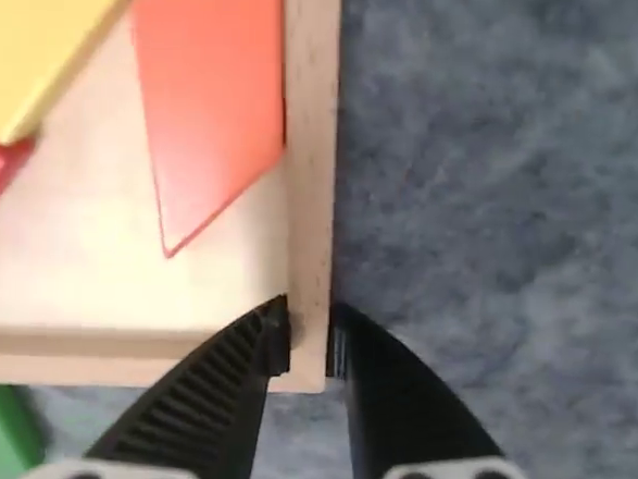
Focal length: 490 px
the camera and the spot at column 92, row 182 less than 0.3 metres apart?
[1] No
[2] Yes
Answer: [2] Yes
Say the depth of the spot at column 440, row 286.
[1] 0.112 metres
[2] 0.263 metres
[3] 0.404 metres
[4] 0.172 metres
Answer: [1] 0.112 metres
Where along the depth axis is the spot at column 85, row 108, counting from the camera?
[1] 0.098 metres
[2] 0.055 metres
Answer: [1] 0.098 metres
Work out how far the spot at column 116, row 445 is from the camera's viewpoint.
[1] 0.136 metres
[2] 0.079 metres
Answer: [2] 0.079 metres
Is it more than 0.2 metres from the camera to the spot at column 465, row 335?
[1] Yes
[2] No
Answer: [2] No
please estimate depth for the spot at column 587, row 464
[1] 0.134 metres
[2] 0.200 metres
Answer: [1] 0.134 metres
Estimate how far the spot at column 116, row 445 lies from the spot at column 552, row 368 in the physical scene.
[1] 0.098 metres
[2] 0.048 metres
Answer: [1] 0.098 metres
